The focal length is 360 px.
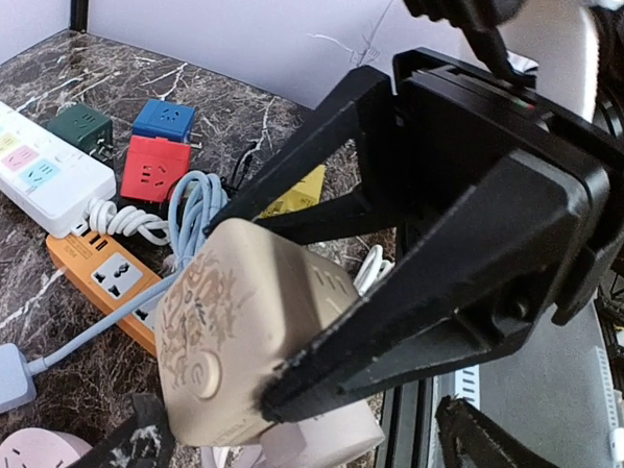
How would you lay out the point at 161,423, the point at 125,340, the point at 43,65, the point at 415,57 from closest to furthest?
1. the point at 161,423
2. the point at 415,57
3. the point at 125,340
4. the point at 43,65

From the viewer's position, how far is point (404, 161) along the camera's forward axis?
5.10 inches

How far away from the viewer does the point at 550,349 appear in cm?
44.1

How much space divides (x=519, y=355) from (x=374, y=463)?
0.27m

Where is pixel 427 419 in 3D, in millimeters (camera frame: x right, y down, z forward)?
(117, 186, 315)

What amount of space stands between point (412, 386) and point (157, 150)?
33.9 cm

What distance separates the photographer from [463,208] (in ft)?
0.22

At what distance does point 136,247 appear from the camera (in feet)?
1.05

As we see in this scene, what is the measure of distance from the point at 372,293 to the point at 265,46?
0.64 metres

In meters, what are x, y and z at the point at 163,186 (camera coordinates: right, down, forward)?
(-0.138, -0.045, 0.311)

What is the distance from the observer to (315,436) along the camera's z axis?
8.5 centimetres

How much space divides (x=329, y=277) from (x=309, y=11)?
0.58 meters

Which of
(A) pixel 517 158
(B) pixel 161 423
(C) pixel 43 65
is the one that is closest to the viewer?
(A) pixel 517 158

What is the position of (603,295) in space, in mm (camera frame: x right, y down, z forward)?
(625, 130, 582)

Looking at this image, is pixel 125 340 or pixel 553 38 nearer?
pixel 553 38

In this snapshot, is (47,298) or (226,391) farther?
(47,298)

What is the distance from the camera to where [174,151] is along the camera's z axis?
308 millimetres

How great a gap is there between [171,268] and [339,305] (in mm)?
226

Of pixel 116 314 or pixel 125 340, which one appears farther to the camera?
pixel 125 340

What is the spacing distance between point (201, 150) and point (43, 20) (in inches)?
19.73

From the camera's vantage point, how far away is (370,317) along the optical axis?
0.223 feet

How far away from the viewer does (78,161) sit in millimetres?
283

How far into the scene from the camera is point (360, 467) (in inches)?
10.42
